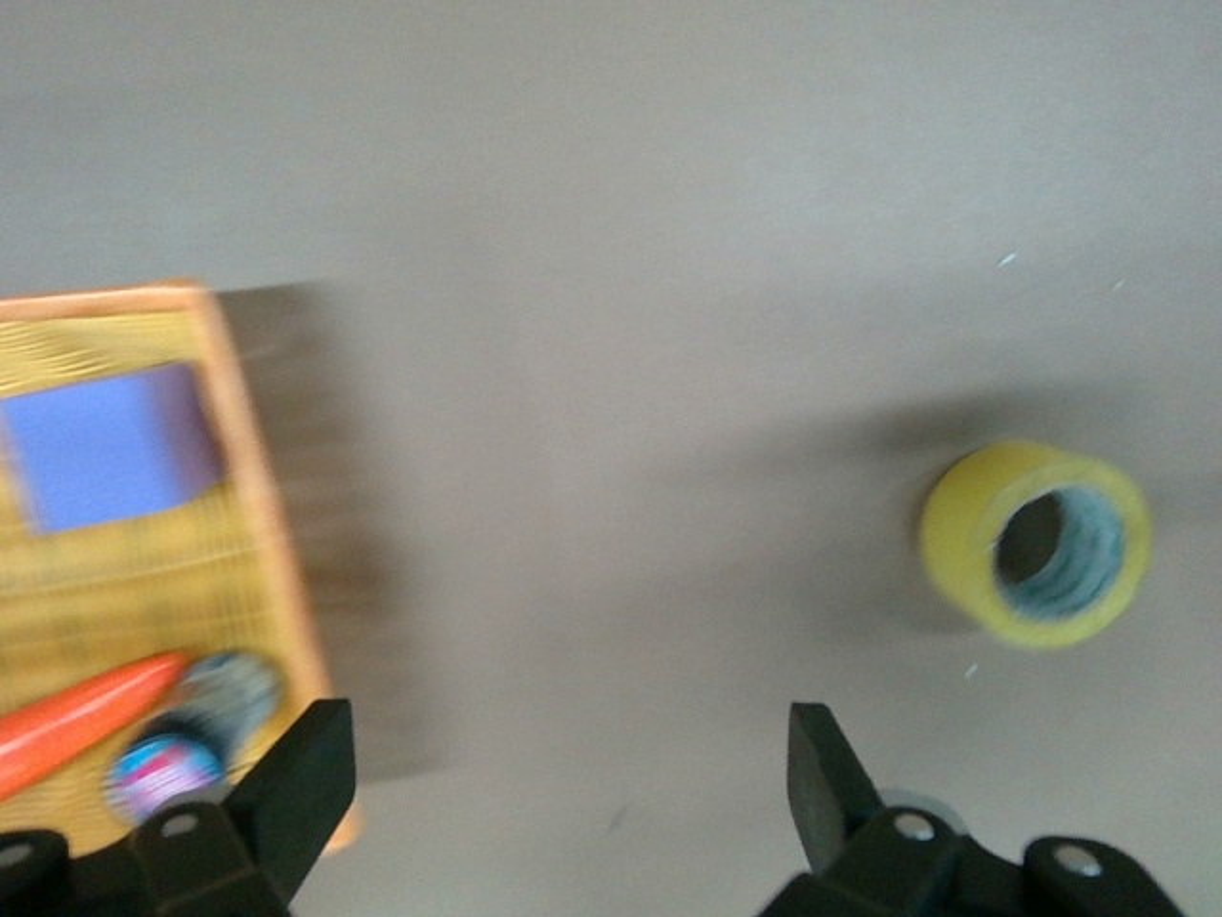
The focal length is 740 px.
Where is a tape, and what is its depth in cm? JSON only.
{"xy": [1033, 530], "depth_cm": 44.9}
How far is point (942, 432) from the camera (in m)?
0.429
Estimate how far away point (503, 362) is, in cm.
39.3
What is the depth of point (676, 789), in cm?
46.2
